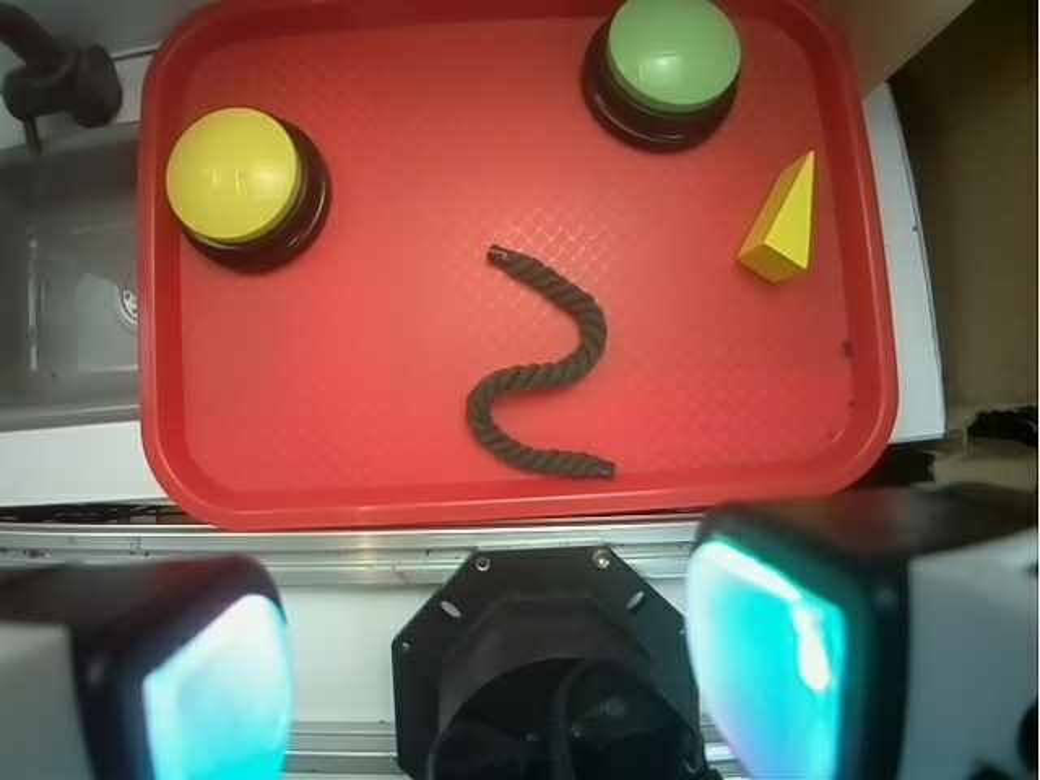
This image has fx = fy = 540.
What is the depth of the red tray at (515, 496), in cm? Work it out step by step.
Real span ≈ 41.1 cm
Edges: (138, 267), (881, 257)
Span in the image = √((881 - 138)² + (267 - 257)²) = 743 px
Distance = focal length × real span / span in the image = 540 × 41.1 / 743 = 29.9 cm
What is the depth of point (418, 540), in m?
0.283
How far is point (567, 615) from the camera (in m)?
0.239
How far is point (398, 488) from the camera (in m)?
0.285
